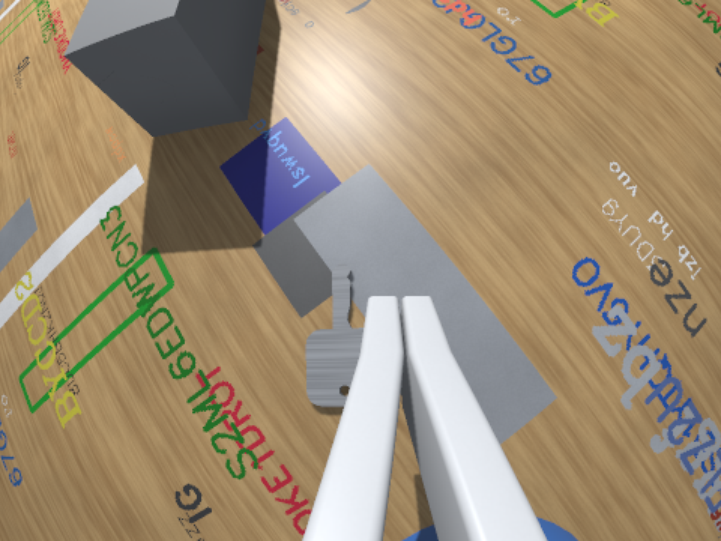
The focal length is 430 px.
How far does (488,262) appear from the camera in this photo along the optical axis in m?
0.154

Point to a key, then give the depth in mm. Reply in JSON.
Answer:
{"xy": [334, 347], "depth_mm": 152}

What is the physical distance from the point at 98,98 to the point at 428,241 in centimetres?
20.6

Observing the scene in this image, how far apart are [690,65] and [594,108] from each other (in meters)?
0.077

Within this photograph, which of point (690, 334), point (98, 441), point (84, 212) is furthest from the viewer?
point (84, 212)

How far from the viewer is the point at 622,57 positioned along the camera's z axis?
0.166 metres

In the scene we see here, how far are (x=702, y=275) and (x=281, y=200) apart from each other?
179mm

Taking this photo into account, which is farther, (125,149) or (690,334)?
(125,149)

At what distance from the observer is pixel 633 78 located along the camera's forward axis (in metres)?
0.162

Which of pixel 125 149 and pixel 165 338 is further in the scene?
pixel 125 149

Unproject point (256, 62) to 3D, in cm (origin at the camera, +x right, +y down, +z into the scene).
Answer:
(-5.1, -10.3, 19.2)

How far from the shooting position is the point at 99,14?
0.125 m

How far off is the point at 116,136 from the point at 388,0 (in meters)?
0.159

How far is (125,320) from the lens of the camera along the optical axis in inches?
6.71

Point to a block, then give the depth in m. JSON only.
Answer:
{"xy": [171, 59], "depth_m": 0.138}

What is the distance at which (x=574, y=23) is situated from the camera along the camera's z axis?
0.569ft

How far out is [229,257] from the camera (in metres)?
0.169

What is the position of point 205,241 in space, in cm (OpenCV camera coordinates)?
(-6.5, -1.2, 17.3)

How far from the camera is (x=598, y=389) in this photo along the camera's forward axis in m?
0.137
